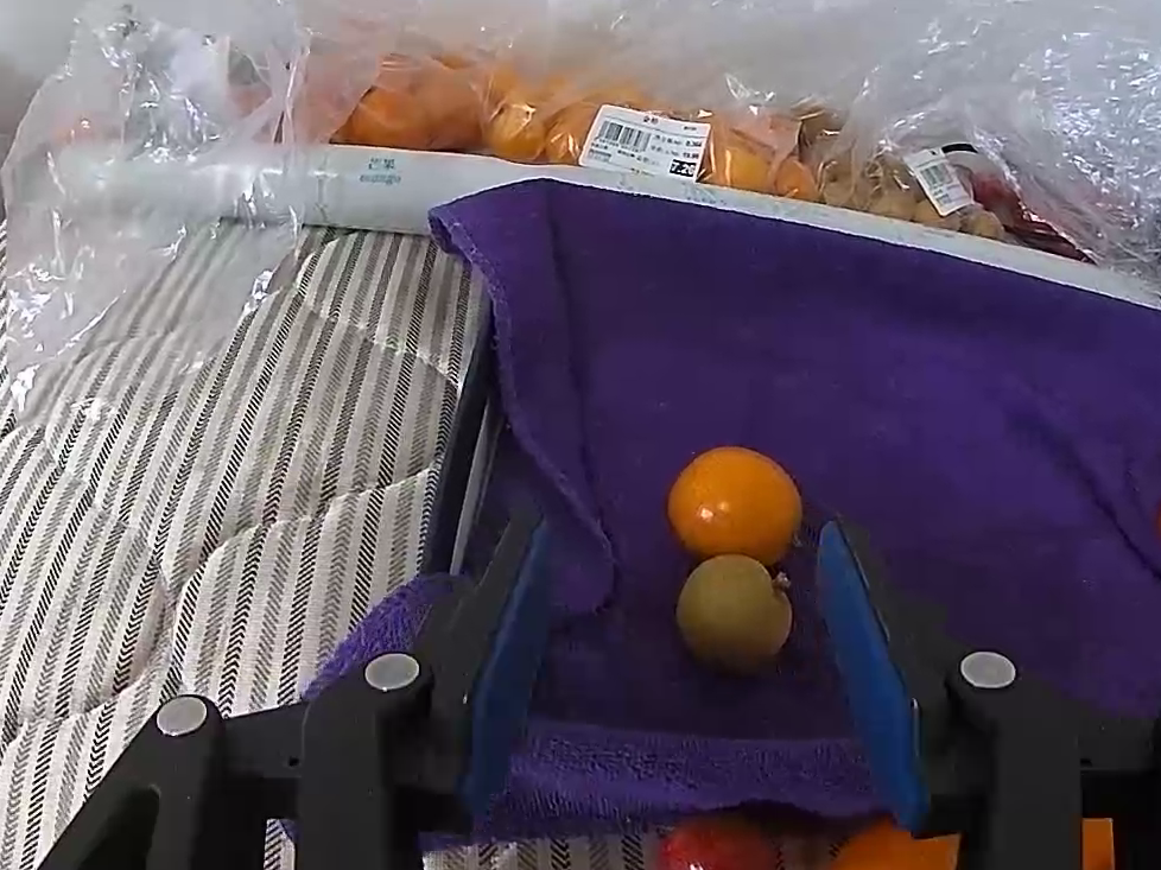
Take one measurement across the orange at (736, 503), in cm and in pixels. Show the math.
Real span ~ 3.5 cm
Edges: (668, 494), (802, 513)
Apparent span = sqrt((802 - 668)**2 + (513 - 494)**2) = 135 px
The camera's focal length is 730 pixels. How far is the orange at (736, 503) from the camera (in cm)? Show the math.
Depth = focal length * real span / apparent span = 730 * 3.5 / 135 = 18.9 cm
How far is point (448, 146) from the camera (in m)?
0.334
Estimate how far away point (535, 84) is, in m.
0.349
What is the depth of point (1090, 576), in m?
0.211
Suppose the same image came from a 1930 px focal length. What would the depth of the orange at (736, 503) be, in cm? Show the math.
Depth = focal length * real span / apparent span = 1930 * 3.5 / 135 = 50.0 cm
